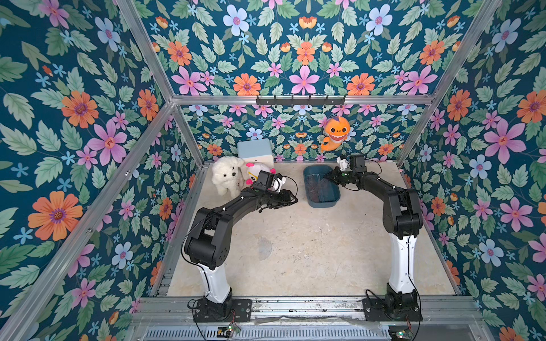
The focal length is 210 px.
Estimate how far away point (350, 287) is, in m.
0.81
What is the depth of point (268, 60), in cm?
83.5
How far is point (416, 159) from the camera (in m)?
1.12
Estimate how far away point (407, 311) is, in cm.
68.7
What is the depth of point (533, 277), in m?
0.59
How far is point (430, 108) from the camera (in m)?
0.98
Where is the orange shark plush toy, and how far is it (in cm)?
(337, 128), 98.6 cm
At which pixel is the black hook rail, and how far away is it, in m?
(309, 101), 0.939 m
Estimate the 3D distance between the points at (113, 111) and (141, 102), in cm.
13.6
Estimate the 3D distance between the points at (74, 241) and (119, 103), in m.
0.45
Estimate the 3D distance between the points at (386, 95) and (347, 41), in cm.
31.0
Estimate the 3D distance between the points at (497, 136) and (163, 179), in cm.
128.9
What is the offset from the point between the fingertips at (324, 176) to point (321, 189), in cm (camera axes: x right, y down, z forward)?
-0.6, 7.2, 4.5
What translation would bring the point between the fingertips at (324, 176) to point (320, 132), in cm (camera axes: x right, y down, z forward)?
-0.6, -23.6, 6.1
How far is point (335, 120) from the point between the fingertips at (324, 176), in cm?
27.2
